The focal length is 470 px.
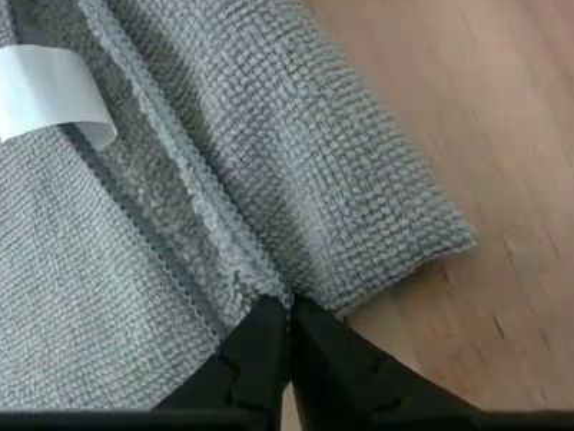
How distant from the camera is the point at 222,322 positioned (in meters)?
0.105

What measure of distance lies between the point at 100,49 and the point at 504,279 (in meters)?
0.111

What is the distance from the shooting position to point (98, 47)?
0.121 meters

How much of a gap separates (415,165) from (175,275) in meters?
0.059

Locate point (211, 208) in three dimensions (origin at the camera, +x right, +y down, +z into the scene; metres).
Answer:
(-0.017, -0.002, 0.104)

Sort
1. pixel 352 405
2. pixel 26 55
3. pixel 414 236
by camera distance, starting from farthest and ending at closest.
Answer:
pixel 26 55
pixel 414 236
pixel 352 405

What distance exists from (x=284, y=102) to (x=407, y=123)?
0.026 meters

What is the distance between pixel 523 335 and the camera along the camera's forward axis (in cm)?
9.2

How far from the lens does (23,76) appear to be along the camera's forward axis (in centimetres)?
11.2

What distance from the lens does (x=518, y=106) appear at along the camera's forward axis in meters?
0.097

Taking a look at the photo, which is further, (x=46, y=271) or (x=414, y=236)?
(x=46, y=271)

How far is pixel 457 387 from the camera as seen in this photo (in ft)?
0.308

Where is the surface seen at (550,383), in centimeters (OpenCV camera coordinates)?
(4.9, 3.2, 9.0)

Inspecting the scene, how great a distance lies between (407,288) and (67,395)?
8.9 centimetres

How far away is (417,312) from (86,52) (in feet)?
0.348

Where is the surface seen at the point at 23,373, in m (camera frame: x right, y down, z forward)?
(-0.072, 0.043, 0.119)

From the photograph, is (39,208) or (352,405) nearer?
(352,405)

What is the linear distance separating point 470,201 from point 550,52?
0.033 m

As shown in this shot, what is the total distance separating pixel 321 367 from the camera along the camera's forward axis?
75 mm

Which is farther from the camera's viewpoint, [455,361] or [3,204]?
[3,204]

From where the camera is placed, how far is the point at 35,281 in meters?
0.121

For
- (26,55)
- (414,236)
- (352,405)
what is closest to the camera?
(352,405)

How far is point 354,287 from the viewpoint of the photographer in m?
0.095
